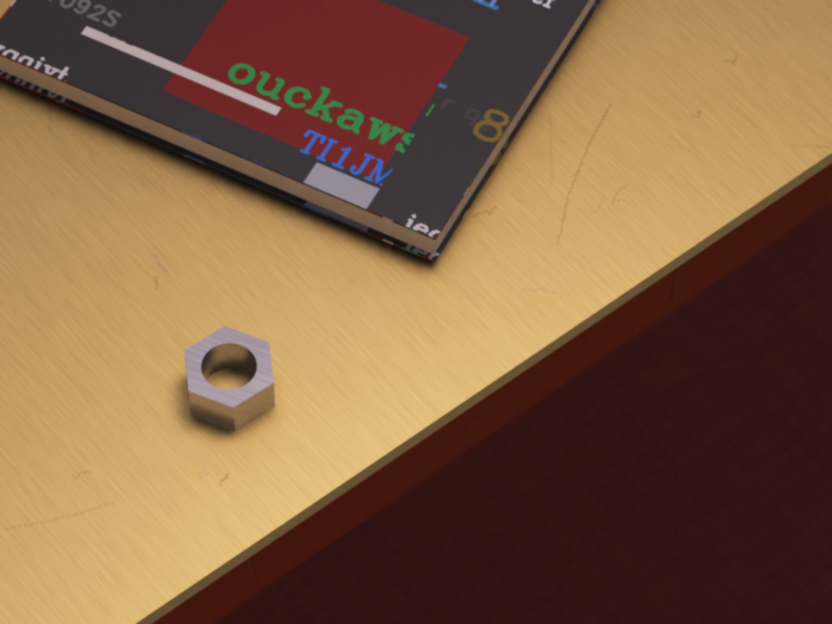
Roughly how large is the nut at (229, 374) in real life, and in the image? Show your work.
Real size ≈ 3.3 cm
Edges: (224, 326), (235, 431)
Apparent size = sqrt((235 - 224)^2 + (431 - 326)^2) = 106 px
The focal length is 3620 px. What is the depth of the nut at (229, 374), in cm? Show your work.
Distance from the camera = focal length * real size / apparent size = 3620 * 3.3 / 106 = 112.7 cm
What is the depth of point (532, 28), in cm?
115.9
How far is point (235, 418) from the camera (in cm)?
108.2
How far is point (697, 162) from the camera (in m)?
1.148
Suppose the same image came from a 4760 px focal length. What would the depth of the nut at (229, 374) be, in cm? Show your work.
Distance from the camera = focal length * real size / apparent size = 4760 * 3.3 / 106 = 148.2 cm
